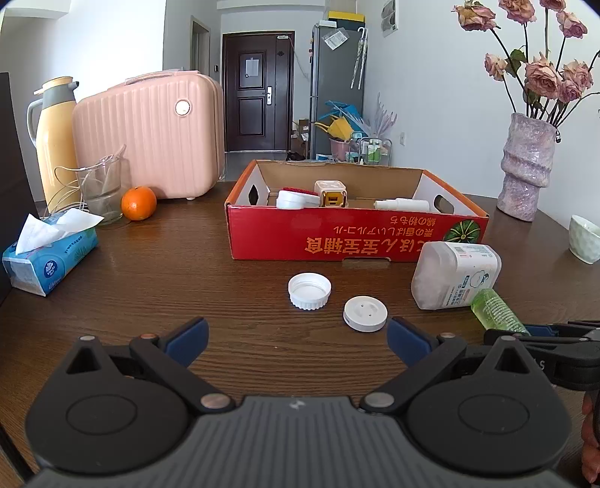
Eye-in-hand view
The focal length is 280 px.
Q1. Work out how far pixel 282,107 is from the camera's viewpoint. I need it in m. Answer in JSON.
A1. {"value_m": 4.151}

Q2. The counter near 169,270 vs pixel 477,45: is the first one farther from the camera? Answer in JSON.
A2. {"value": false}

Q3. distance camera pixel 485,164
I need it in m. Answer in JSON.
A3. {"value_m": 0.892}

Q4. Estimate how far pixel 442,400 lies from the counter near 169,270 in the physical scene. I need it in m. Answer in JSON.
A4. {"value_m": 0.312}

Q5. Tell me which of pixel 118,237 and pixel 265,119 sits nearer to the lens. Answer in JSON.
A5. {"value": "pixel 118,237"}

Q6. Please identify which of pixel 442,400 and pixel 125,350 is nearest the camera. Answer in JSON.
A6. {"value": "pixel 442,400"}

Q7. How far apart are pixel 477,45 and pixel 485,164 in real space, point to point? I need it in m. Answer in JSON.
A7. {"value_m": 0.534}

